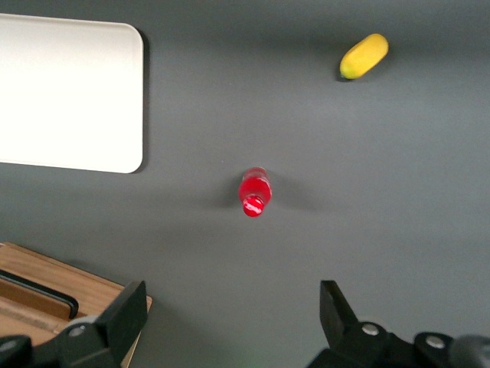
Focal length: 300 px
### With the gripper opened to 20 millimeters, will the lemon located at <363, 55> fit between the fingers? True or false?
false

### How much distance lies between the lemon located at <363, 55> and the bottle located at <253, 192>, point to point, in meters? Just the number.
0.288

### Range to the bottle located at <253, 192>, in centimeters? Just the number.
42.0

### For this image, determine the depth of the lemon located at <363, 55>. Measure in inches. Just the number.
18.6

